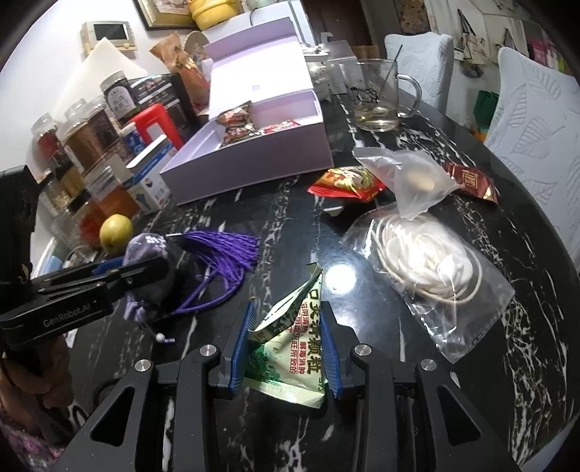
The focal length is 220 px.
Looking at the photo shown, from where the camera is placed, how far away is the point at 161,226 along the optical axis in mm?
273

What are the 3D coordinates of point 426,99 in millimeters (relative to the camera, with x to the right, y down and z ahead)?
(426, -448, 462)

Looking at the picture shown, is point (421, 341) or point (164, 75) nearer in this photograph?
point (421, 341)

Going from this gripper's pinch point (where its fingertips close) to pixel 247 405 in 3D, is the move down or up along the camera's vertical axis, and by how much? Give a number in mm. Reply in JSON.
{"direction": "down", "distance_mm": 58}

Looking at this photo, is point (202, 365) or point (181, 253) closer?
point (202, 365)

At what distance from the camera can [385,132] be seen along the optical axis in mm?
273

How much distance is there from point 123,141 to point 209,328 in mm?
367

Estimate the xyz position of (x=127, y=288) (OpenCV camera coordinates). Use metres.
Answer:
(-0.110, 0.029, 0.127)

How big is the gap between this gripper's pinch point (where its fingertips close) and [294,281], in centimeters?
3.3

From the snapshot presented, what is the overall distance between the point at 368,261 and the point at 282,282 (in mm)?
64

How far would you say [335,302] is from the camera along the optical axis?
13.9 cm

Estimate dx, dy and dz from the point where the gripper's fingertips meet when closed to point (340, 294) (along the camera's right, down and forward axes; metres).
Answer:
(0.036, -0.006, 0.013)

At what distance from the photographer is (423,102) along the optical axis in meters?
0.34

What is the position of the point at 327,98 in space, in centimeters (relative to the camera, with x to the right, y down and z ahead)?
(10.6, -37.4, 46.3)

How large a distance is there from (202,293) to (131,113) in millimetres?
398

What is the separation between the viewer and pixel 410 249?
4.93 inches

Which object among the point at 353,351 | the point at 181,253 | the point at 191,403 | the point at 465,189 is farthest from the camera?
the point at 181,253

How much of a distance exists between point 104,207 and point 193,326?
0.920 feet

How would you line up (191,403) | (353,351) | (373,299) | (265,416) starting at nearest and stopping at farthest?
(191,403) < (353,351) < (265,416) < (373,299)

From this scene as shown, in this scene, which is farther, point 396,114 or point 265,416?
point 396,114

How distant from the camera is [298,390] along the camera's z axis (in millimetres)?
89

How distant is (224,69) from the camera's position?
393mm

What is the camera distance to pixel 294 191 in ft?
0.76

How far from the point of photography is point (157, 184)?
11.90 inches

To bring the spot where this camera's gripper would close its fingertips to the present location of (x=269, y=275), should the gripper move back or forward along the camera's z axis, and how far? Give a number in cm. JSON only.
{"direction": "forward", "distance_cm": 4.0}

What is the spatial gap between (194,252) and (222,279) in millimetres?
51

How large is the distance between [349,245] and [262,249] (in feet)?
0.24
